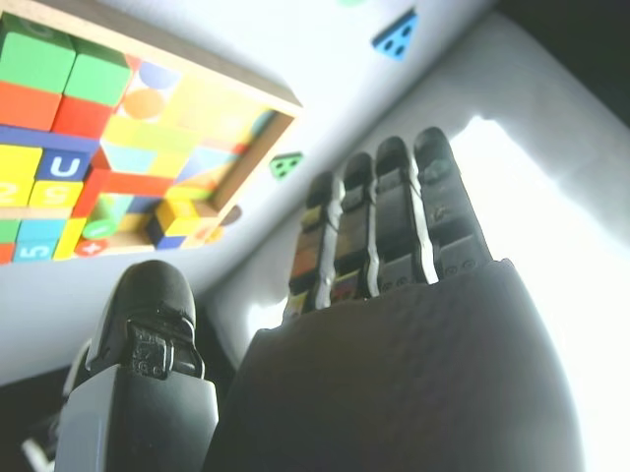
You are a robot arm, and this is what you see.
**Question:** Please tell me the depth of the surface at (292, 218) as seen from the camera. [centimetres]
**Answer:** Approximately 61.2 centimetres.

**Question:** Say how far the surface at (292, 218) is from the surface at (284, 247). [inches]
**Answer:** Just about 2.3 inches.

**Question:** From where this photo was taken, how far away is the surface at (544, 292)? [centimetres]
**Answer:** Roughly 47.2 centimetres.

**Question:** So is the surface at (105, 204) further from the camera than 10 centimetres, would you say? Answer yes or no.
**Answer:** yes

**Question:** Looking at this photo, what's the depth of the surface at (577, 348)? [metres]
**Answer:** The depth is 0.455 metres.

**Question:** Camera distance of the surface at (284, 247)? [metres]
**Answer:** 0.622 metres from the camera.

